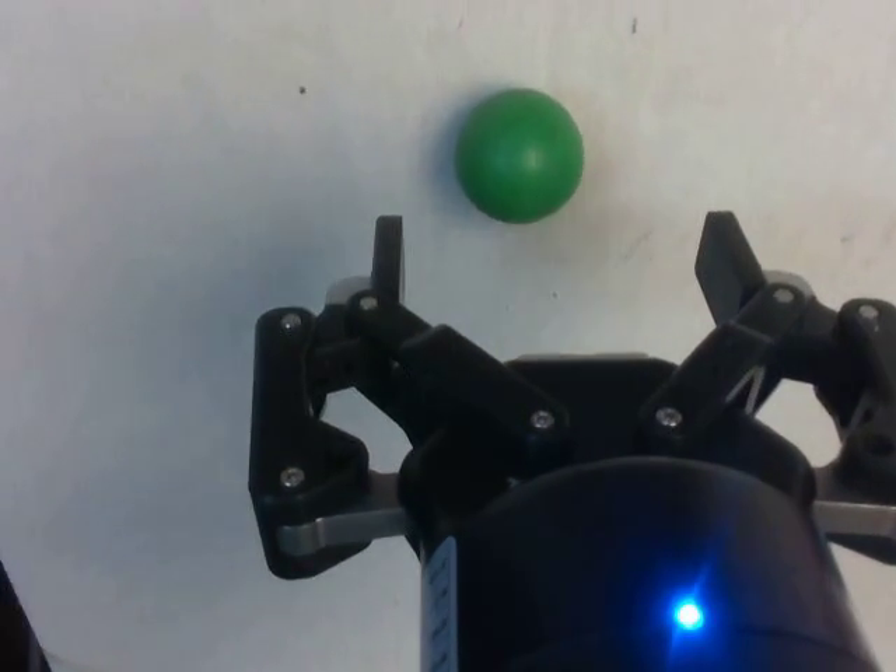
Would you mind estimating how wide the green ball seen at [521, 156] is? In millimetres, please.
Looks like 42mm.

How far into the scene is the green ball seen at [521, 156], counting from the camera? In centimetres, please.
Around 27.0cm.

